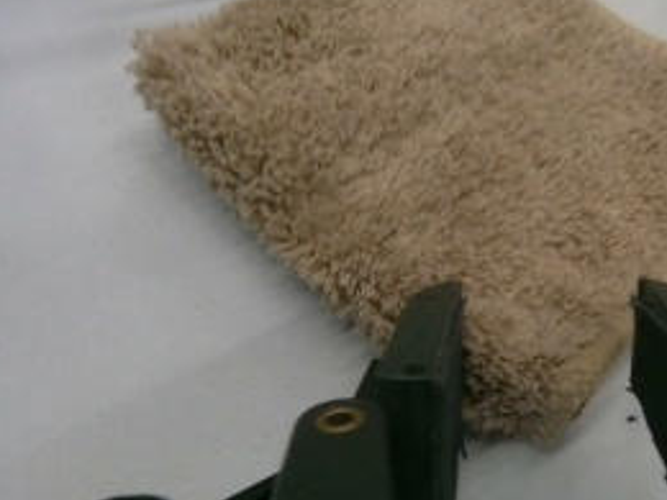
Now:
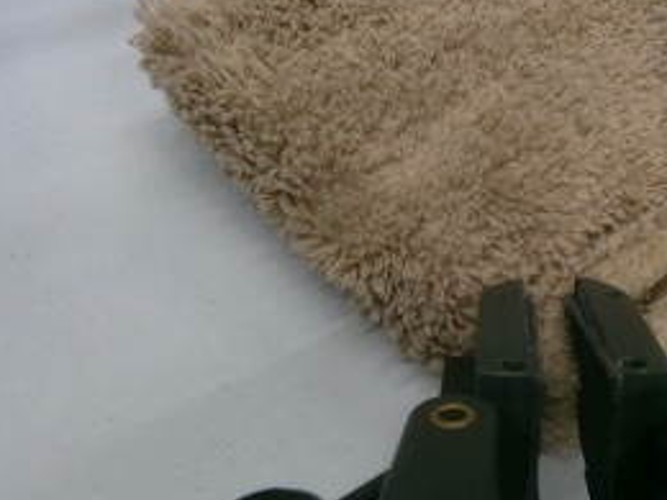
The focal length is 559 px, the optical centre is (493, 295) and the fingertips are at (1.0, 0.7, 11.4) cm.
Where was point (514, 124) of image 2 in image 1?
[480, 152]
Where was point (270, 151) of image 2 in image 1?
[252, 163]
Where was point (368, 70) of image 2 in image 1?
[344, 92]
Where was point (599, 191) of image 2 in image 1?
[556, 208]
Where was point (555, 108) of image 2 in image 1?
[517, 138]
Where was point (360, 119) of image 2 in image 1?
[336, 134]
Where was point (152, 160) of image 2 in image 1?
[141, 172]
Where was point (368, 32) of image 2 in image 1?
[345, 59]
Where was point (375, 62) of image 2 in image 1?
[352, 86]
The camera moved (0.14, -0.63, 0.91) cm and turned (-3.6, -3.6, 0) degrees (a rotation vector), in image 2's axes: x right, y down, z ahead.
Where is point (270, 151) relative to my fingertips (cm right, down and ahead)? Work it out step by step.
In image 1: (252, 163)
Lens distortion: small
With the camera's turn undone = (252, 163) rotated by (3.6, 3.6, 0) degrees = (289, 129)
Parallax in y = 129 - 151 = -22 px
Pixels from centre = 129 - 295 = -166 px
Depth = (focal length * move down - pixels from centre * move ahead) / parallax = (559 * (-0.63) - (-166) * 0.91) / (-22) = (-352.17 - (-151.06)) / (-22) = -201.11 / (-22) = 9.1 cm
Right of the camera = (x - centre x) * depth / focal length = (270 - 493) * 9.1 / 559 = -3.6 cm
Down from the camera = (y - centre y) * depth / focal length = (151 - 295) * 9.1 / 559 = -2.3 cm
Offset = (right, down, depth) - fingertips = (-3.6, -2.3, 9.1) - (1.0, 0.7, 11.4) = (-4.6, -3.0, -2.3) cm
Would the fingertips close on that exact spot? no
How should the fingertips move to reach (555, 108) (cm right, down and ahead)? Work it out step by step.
In image 1: (517, 138)
Lens distortion: small
With the camera's turn undone = (517, 138) rotated by (3.6, 3.6, 0) degrees = (553, 99)
Parallax in y = 99 - 108 = -9 px, too small to triangulate
Estimated depth: about 11.6 cm
Right of the camera = (x - centre x) * depth / focal length = (555 - 493) * 11.6 / 559 = 1.3 cm
Down from the camera = (y - centre y) * depth / focal length = (108 - 295) * 11.6 / 559 = -3.9 cm
Offset = (right, down, depth) - fingertips = (1.3, -3.9, 11.6) - (1.0, 0.7, 11.4) = (0.3, -4.6, 0.2) cm
Would the fingertips close on that exact spot? no
